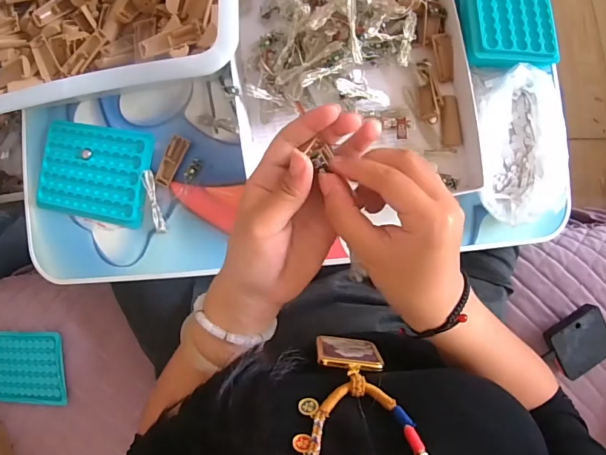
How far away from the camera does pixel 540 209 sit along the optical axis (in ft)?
1.338

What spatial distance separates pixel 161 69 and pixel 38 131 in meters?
0.211

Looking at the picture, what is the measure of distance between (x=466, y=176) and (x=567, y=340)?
25.8 cm

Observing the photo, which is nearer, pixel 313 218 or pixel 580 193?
pixel 313 218

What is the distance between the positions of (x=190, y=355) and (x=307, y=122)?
7.21 inches

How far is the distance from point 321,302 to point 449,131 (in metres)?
0.206

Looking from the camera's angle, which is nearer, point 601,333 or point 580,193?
point 601,333

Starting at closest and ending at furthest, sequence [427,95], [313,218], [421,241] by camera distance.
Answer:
[421,241], [313,218], [427,95]

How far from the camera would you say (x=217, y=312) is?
0.304m

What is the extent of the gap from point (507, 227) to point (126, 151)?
1.264ft

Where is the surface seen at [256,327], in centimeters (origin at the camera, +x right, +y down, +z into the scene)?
(-3.3, 6.9, 31.1)

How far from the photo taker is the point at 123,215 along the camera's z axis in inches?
16.90

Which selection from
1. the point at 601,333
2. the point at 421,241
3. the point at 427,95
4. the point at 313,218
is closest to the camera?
the point at 421,241

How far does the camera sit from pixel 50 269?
0.439m

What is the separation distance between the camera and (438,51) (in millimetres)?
411

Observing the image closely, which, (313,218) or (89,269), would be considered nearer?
(313,218)

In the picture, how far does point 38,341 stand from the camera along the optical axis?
511 millimetres

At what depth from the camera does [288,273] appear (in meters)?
0.289

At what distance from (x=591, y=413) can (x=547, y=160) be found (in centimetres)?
39.5

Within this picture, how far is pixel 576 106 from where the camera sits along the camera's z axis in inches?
38.93

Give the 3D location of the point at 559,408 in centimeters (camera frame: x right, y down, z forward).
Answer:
(21.2, 15.3, 31.6)

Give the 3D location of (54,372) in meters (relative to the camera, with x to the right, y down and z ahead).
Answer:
(-0.324, 0.186, 0.507)

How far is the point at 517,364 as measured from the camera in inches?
12.10
